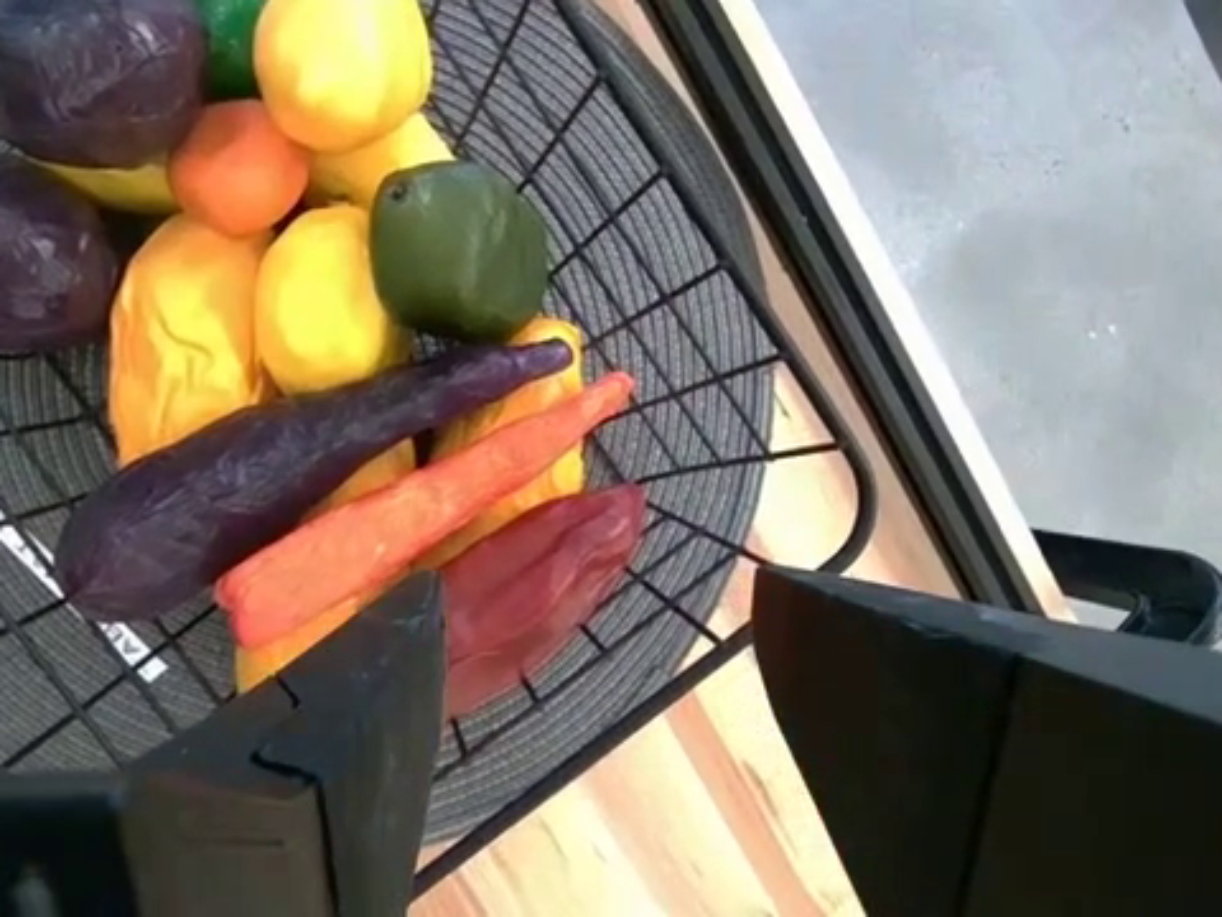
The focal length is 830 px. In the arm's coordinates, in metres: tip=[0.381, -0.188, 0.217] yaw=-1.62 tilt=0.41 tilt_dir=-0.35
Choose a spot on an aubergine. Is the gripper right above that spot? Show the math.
Aubergine: at (283, 459)
Spot straight below the gripper: (496, 532)
Offset right in the image ≈ -0.063 m
Offset up in the image ≈ 0.022 m
Image right, in the arm's axes = (cos(yaw), sin(yaw)) = (cos(-1.62), sin(-1.62)) = (-0.049, -0.999)
Image up, in the arm's axes = (-sin(yaw), cos(yaw)) = (0.999, -0.049)
Move = offset right · image right + offset up · image up = -0.063 · (-0.049, -0.999) + 0.022 · (0.999, -0.049) = (0.025, 0.062) m
New position = tip + move = (0.381, -0.188) + (0.025, 0.062) = (0.406, -0.126) m
Length of the move = √(0.025² + 0.062²) = 0.067 m
Lined up (within 0.02 m)? 0.067 ≥ 0.02, so no
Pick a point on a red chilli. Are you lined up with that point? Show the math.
Red chilli: at (551, 574)
Spot straight below the gripper: (496, 532)
Offset right in the image ≈ 0.017 m
Offset up in the image ≈ -0.012 m
Image right, in the arm's axes = (cos(yaw), sin(yaw)) = (cos(-1.62), sin(-1.62)) = (-0.049, -0.999)
Image up, in the arm's axes = (-sin(yaw), cos(yaw)) = (0.999, -0.049)
Move = offset right · image right + offset up · image up = 0.017 · (-0.049, -0.999) + (-0.012) · (0.999, -0.049) = (-0.013, -0.016) m
New position = tip + move = (0.381, -0.188) + (-0.013, -0.016) = (0.368, -0.204) m
Length of the move = √((-0.013)² + (-0.016)²) = 0.021 m
Lined up (within 0.02 m)? 0.021 ≥ 0.02, so no
